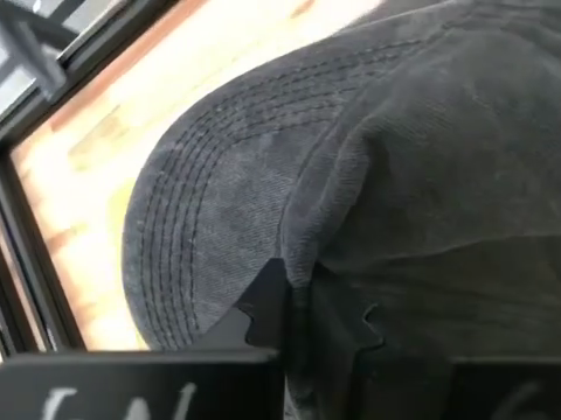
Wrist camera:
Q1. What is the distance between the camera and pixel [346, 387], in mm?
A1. 66 mm

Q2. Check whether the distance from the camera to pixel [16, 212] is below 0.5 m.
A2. yes

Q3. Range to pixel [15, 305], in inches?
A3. 12.8 in

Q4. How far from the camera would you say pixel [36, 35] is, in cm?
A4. 29.8 cm

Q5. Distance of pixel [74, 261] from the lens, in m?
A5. 0.316 m

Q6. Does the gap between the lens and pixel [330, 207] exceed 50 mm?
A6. yes

